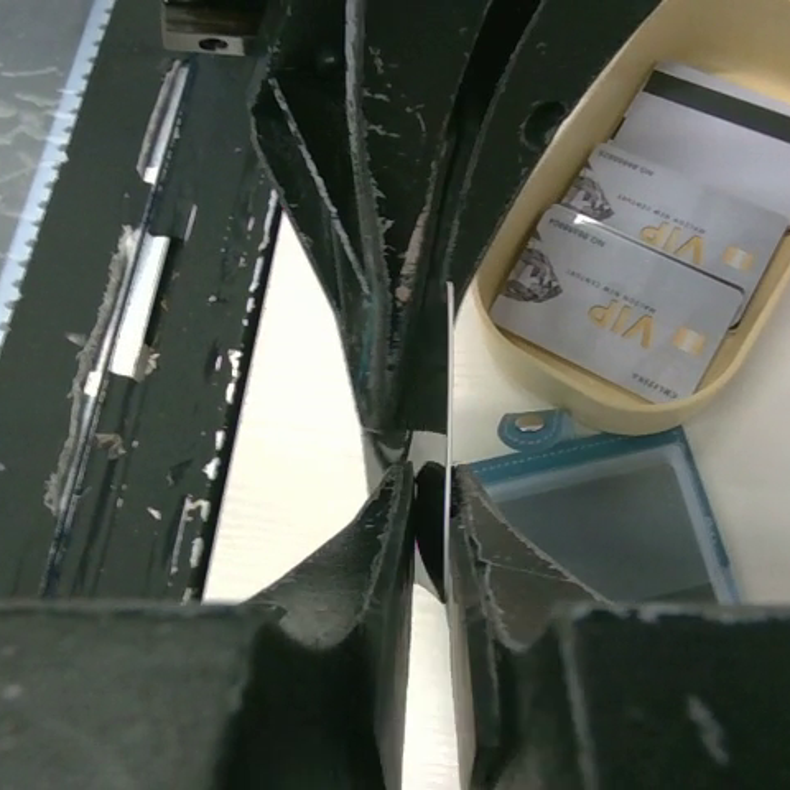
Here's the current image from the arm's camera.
The length of the grey card seen at (601, 300) is about 8.5 cm.
Measured across, the grey card seen at (601, 300) comes to 5.4 cm.
By my estimate, the grey card seen at (601, 300) is 28.2 cm from the camera.
